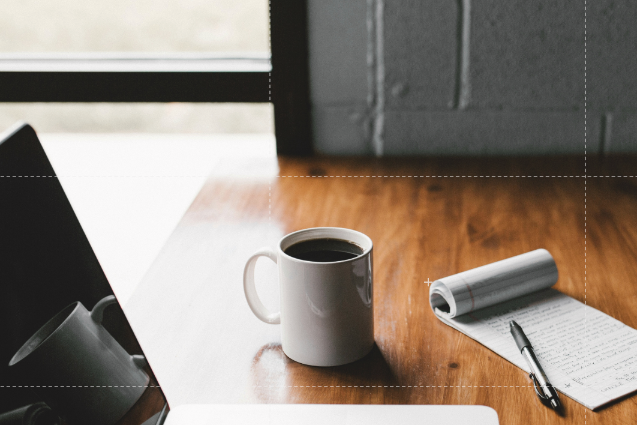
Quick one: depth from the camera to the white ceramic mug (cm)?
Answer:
73.8 centimeters
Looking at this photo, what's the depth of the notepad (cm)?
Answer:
82.2 centimeters
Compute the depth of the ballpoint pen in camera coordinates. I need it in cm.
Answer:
75.7 centimeters
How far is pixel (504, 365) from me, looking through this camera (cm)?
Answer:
77.4 centimeters
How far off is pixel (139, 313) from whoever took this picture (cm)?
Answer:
83.7 centimeters
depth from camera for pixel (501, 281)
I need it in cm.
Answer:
86.2 centimeters
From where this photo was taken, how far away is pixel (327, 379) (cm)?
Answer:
75.2 centimeters
